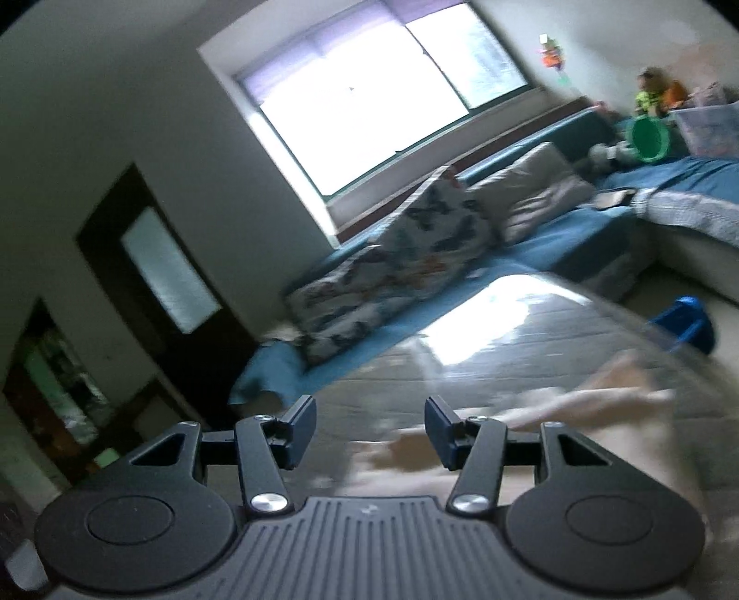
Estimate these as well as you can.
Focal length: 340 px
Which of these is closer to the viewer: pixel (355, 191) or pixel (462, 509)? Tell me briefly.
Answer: The closer one is pixel (462, 509).
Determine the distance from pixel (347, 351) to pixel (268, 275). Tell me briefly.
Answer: It comes to 773 millimeters.
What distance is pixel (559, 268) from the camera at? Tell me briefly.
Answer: Roughly 1053 millimeters from the viewpoint.
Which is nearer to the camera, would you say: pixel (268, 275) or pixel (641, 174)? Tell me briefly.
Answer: That would be pixel (641, 174).
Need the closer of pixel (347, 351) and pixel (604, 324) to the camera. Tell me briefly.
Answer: Pixel (604, 324) is nearer the lens.
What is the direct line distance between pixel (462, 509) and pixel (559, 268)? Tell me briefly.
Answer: Straight line: 1203 millimeters.
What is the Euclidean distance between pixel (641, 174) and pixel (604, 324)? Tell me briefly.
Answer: Somewhere around 1373 millimeters.
